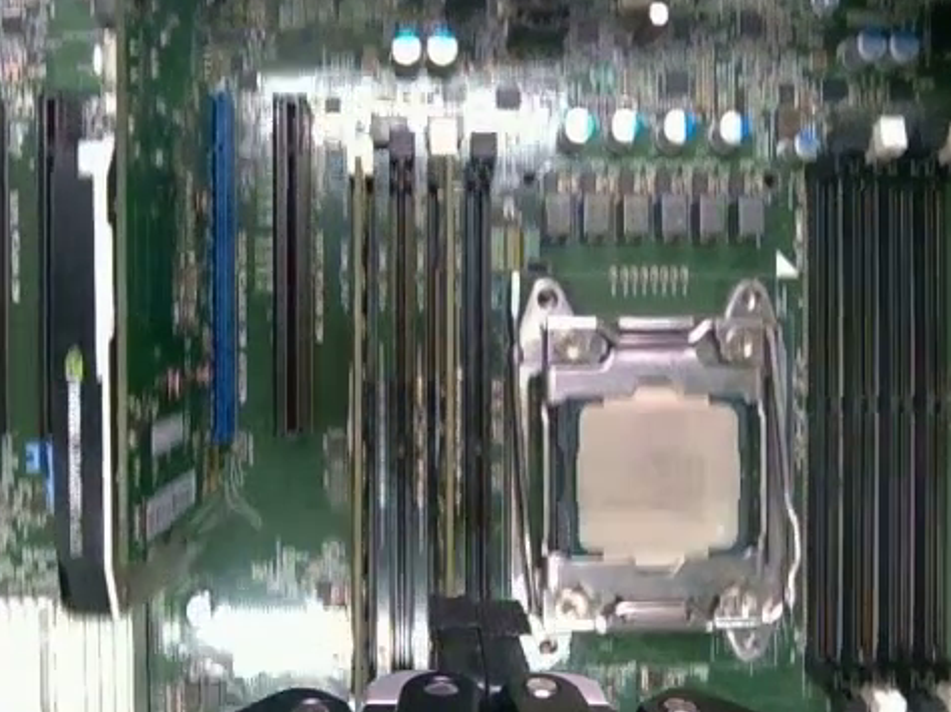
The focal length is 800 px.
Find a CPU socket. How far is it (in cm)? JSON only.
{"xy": [657, 512], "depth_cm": 20.9}
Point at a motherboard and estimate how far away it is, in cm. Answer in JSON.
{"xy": [255, 297], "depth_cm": 21.3}
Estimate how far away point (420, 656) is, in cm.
21.0
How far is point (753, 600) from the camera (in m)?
0.21
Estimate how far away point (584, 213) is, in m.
0.21
